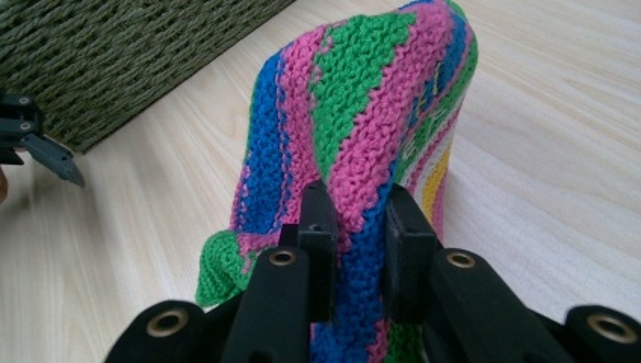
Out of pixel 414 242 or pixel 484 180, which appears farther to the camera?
pixel 484 180

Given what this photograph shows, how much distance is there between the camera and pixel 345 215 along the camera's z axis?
8.6 centimetres

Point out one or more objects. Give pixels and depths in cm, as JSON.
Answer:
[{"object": "cloth", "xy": [363, 152], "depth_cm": 8.6}]

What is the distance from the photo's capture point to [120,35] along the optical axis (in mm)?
272

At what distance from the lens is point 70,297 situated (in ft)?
0.80

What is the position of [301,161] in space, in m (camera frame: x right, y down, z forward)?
(-0.006, -0.007, 0.110)

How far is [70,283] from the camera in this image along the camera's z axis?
0.25 meters

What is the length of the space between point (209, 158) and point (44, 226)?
16.9 cm

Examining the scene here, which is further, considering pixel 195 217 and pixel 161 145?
pixel 161 145

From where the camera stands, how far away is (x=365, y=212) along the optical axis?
8.5 centimetres

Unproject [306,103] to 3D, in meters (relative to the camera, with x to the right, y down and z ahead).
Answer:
(-0.004, -0.023, 0.097)

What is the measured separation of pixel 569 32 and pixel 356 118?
0.21 metres

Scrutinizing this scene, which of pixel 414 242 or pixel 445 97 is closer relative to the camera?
pixel 414 242

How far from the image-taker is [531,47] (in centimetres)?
21.8

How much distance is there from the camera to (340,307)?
84mm

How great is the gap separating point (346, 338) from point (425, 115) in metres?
0.06

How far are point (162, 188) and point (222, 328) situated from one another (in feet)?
0.76

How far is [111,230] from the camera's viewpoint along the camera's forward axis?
26.1cm
